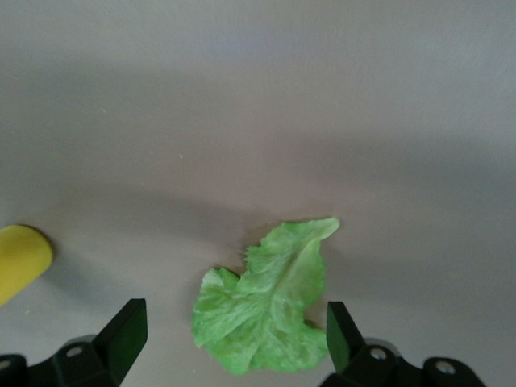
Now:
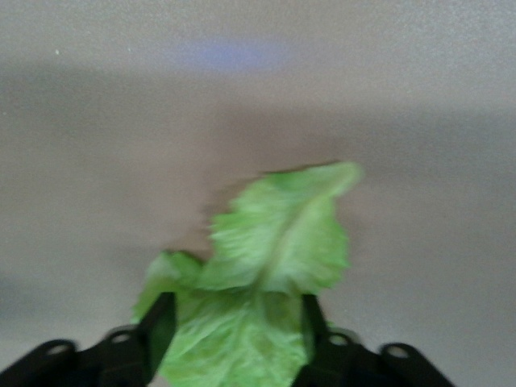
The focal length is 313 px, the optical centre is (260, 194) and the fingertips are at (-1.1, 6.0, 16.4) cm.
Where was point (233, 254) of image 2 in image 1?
[259, 271]
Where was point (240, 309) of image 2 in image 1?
[262, 307]
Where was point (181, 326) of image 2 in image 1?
[223, 316]
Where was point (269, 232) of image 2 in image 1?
[282, 259]
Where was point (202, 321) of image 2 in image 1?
[237, 314]
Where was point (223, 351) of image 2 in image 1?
[252, 337]
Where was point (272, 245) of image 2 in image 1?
[283, 269]
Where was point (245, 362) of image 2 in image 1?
[268, 344]
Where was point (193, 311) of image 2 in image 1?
[231, 306]
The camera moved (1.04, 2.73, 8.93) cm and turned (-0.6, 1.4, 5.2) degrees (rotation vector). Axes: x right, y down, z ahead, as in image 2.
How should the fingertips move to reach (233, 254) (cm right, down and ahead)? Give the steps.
In image 1: (259, 271)
Lens distortion: small
Corrected for the turn = (259, 271) rotated by (0.6, -1.4, -5.2) degrees = (258, 268)
Parallax in x = 258 - 233 = 25 px
Pixels from centre = 258 - 260 = -2 px
Depth = (focal length * move right - pixels from centre * move ahead) / parallax = (313 * 1.04 - (-2) * 8.93) / 25 = (325.52 - (-17.86)) / 25 = 343.38 / 25 = 13.7 cm
Right of the camera = (x - centre x) * depth / focal length = (233 - 260) * 13.7 / 313 = -1.2 cm
Down from the camera = (y - centre y) * depth / focal length = (254 - 194) * 13.7 / 313 = 2.6 cm
From the fingertips = (right, down, depth) - fingertips = (-1.2, 2.6, 13.7) - (-1.1, 6.0, 16.4) = (-0.1, -3.4, -2.7) cm
Between the fingers? no
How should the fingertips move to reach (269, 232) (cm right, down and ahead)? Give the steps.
In image 1: (282, 259)
Lens distortion: small
Corrected for the turn = (282, 259) rotated by (0.6, -1.4, -5.2) degrees = (280, 254)
Parallax in y = 254 - 232 = 22 px
Pixels from centre = 254 - 194 = 60 px
Depth = (focal length * move down - pixels from centre * move ahead) / parallax = (313 * 2.73 - 60 * 8.93) / 22 = (854.49 - 535.8) / 22 = 318.69 / 22 = 14.5 cm
Right of the camera = (x - centre x) * depth / focal length = (269 - 260) * 14.5 / 313 = 0.4 cm
Down from the camera = (y - centre y) * depth / focal length = (232 - 194) * 14.5 / 313 = 1.8 cm
From the fingertips = (right, down, depth) - fingertips = (0.4, 1.8, 14.5) - (-1.1, 6.0, 16.4) = (1.5, -4.2, -1.9) cm
Between the fingers? no
